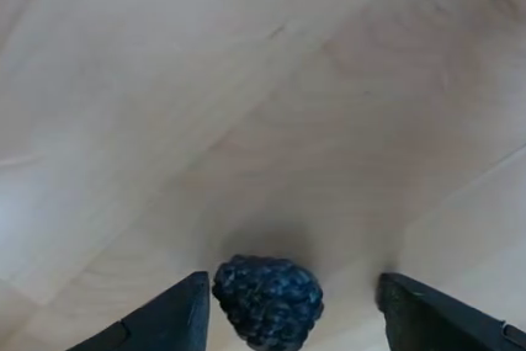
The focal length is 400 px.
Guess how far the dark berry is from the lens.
10.5 cm

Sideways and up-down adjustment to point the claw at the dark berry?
0.5 cm left and 0.2 cm down

